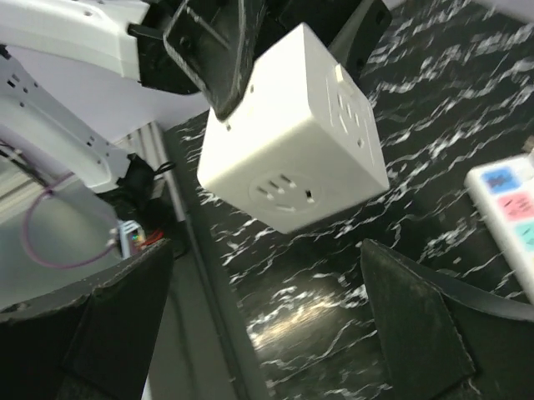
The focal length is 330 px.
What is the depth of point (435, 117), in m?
0.554
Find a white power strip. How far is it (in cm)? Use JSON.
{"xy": [501, 185], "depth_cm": 42.5}
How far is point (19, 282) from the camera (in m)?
0.641
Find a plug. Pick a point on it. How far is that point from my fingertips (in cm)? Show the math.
Where the fingertips would meet: at (266, 246), depth ≈ 14.9 cm
Plug: at (294, 158), depth ≈ 12.1 cm
Forward = object depth - fingertip depth = 12.1 - 14.9 = -2.8 cm
Right of the fingertips ≈ 1.1 cm
Down from the fingertips ≈ -3.6 cm
Distance = √(forward² + right² + down²) = √((-2.8)² + 1.1² + (-3.6)²) = 4.7 cm
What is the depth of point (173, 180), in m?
0.665
